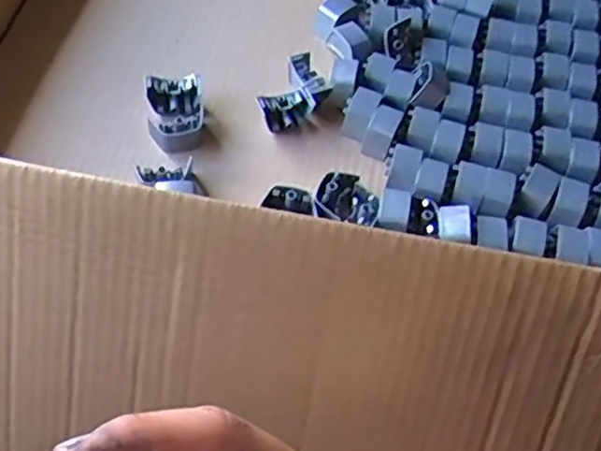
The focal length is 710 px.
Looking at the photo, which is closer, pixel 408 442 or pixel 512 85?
pixel 408 442

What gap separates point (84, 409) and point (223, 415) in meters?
0.226

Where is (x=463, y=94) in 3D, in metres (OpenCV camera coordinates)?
(0.115, -0.093, 0.513)

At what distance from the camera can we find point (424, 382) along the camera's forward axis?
379 mm

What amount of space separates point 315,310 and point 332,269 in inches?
1.00

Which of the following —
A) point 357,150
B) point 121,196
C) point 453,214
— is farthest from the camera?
point 357,150

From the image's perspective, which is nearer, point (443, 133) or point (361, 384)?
point (361, 384)

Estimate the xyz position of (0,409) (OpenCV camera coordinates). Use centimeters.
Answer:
(-17.9, 11.0, 41.9)

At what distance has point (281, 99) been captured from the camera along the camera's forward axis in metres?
0.497

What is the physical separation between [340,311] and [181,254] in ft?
0.288

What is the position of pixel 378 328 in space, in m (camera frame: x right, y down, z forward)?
(0.040, 0.054, 0.372)

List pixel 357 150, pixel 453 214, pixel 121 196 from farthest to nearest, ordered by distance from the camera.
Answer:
pixel 357 150 > pixel 453 214 > pixel 121 196

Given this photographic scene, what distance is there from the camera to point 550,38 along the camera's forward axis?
528mm

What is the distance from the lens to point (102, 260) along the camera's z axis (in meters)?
0.379

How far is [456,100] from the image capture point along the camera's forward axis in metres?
0.508

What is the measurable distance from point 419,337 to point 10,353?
0.232m

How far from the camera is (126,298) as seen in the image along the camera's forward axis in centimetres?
38.5

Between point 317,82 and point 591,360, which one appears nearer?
point 591,360

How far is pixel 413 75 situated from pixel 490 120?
2.47 inches

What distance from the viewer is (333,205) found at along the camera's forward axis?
1.507 feet

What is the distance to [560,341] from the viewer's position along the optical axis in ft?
1.215

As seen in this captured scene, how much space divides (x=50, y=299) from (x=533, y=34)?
39.5 centimetres

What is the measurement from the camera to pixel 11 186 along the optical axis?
367mm
